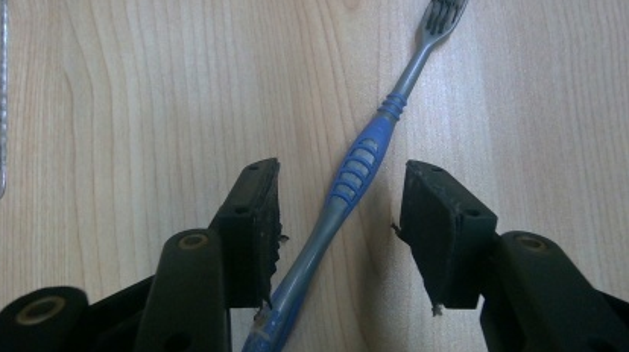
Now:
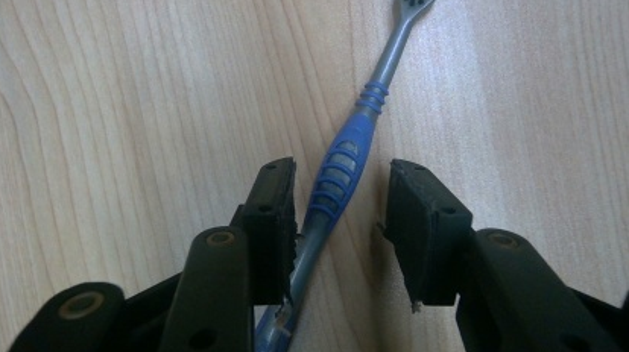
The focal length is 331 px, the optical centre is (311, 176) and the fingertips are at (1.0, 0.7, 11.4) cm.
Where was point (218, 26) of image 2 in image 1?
[265, 35]
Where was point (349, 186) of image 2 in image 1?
[367, 178]
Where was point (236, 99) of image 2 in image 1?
[273, 97]
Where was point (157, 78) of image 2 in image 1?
[206, 72]
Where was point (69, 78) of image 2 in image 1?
[127, 64]
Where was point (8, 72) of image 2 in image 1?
[74, 54]
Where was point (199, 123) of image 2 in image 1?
[238, 115]
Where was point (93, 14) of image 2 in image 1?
[158, 14]
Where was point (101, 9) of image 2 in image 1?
[165, 10]
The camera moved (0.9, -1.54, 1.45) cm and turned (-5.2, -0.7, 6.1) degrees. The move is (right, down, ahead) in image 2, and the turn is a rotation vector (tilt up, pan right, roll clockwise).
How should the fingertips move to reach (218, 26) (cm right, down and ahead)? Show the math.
Same point in image 1: (265, 35)
Lens distortion: small
Without the rotation = (265, 35) rotated by (5.2, 0.7, -6.1) degrees = (250, 4)
Disparity in x = 250 - 218 = 32 px
Pixels from centre = 250 - 311 = -61 px
Depth = (focal length * move right - pixels from centre * move ahead) / disparity = (331 * 0.9 - (-61) * 1.45) / 32 = (297.9 - (-88.45)) / 32 = 386.35 / 32 = 12.1 cm
Right of the camera = (x - centre x) * depth / focal length = (218 - 311) * 12.1 / 331 = -3.4 cm
Down from the camera = (y - centre y) * depth / focal length = (26 - 176) * 12.1 / 331 = -5.5 cm
Offset = (right, down, depth) - fingertips = (-3.4, -5.5, 12.1) - (1.0, 0.7, 11.4) = (-4.4, -6.2, 0.7) cm
Would closing now pinch that exact spot? no
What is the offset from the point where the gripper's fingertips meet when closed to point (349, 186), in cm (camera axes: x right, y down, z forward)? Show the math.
Same point in image 1: (367, 178)
Lens distortion: small
Without the rotation = (367, 178) rotated by (5.2, 0.7, -6.1) degrees = (370, 142)
Disparity in y = 142 - 186 = -44 px
Pixels from centre = 142 - 176 = -34 px
Depth = (focal length * move down - pixels from centre * move ahead) / disparity = (331 * (-1.54) - (-34) * 1.45) / (-44) = (-509.74 - (-49.3)) / (-44) = -460.44 / (-44) = 10.5 cm
Right of the camera = (x - centre x) * depth / focal length = (349 - 311) * 10.5 / 331 = 1.2 cm
Down from the camera = (y - centre y) * depth / focal length = (186 - 176) * 10.5 / 331 = 0.3 cm
Offset = (right, down, depth) - fingertips = (1.2, 0.3, 10.5) - (1.0, 0.7, 11.4) = (0.2, -0.4, -0.9) cm
Would closing now pinch that exact spot? yes
